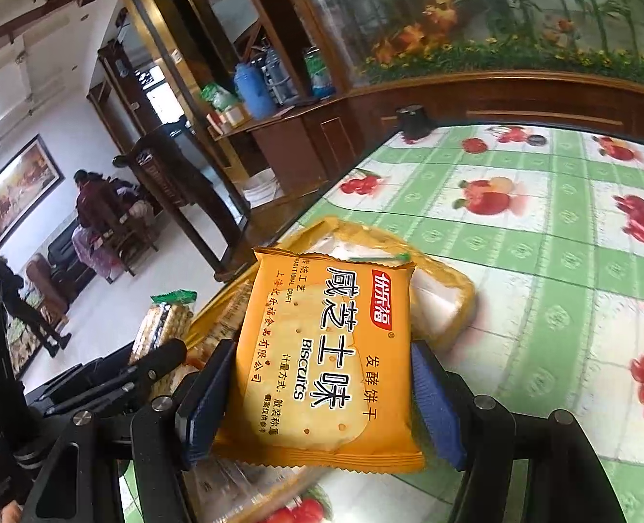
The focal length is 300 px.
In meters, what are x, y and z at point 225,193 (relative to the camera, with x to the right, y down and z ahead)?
(-0.396, -0.281, 1.156)

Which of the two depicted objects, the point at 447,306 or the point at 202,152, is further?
the point at 202,152

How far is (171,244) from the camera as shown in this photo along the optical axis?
2733mm

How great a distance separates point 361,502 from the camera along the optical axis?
0.464 feet

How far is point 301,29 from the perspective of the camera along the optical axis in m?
1.22

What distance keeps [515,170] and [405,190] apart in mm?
159

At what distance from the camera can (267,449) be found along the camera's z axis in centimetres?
8.0

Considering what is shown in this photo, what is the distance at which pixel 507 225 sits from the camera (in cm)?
26.5

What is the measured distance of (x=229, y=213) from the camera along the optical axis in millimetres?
1051

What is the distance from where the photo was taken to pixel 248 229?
3.664 feet

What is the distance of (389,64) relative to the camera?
105.5cm

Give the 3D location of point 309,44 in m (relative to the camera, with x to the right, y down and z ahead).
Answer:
(-0.064, -1.100, 1.215)

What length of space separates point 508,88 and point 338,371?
1181 millimetres

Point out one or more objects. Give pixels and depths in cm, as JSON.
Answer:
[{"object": "orange biscuit pack", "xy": [328, 363], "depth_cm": 9.7}, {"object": "green fruit-print cloth", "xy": [555, 233], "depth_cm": 22.8}]

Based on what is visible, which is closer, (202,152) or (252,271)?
(252,271)

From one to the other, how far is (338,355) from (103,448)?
8.3cm

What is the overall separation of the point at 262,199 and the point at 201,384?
6.044ft

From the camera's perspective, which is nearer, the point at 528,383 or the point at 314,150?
the point at 528,383
